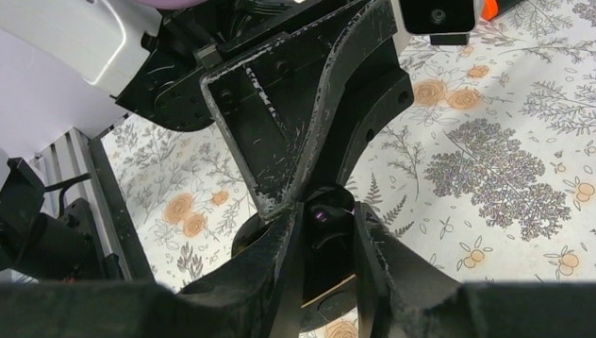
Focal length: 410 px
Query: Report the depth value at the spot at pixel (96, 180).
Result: ~591 mm
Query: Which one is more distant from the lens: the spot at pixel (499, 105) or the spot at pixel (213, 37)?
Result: the spot at pixel (499, 105)
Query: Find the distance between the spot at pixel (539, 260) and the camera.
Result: ~275 mm
